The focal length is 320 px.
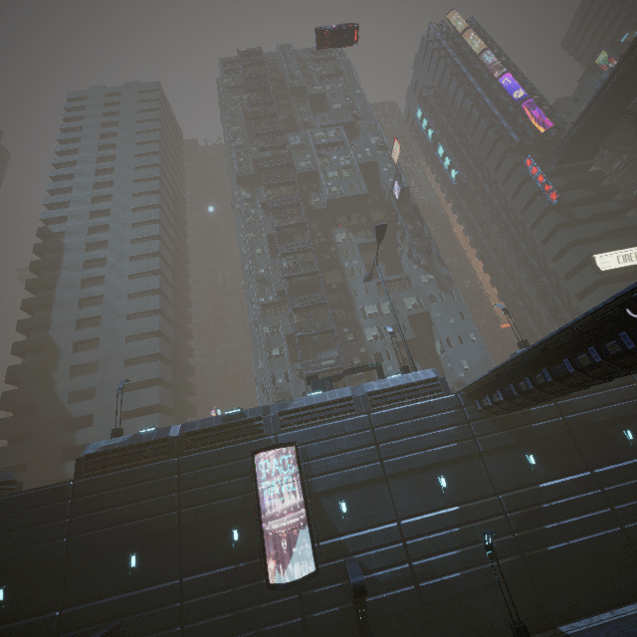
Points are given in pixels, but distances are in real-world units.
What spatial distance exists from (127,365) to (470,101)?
217 ft

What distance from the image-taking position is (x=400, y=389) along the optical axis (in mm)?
21375

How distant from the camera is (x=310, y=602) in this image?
1623cm

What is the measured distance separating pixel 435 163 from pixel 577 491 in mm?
61793

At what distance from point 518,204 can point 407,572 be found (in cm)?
5069

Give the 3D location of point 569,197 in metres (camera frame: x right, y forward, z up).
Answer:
(34.94, 44.28, 16.81)

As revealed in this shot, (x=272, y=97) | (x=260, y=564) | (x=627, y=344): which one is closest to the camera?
(x=627, y=344)

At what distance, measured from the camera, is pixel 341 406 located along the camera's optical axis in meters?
21.1

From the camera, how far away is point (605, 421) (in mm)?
20141

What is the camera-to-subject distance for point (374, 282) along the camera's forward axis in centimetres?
4141

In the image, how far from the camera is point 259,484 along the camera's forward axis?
18.6 m

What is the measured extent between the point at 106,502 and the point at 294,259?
32.2 m

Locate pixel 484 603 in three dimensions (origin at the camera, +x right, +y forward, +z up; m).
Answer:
(8.51, 16.36, -14.65)

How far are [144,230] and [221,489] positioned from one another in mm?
39643

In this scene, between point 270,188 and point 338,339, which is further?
point 270,188

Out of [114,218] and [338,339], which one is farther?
[114,218]

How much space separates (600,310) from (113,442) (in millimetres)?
25835

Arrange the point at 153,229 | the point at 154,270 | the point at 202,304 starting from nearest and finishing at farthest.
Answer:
1. the point at 154,270
2. the point at 153,229
3. the point at 202,304

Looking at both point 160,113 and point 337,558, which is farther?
point 160,113

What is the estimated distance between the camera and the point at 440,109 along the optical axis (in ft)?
206

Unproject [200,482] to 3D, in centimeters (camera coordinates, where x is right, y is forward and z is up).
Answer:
(-690, 1862, -957)

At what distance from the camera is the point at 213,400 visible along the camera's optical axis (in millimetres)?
64125

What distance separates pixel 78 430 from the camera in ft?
110
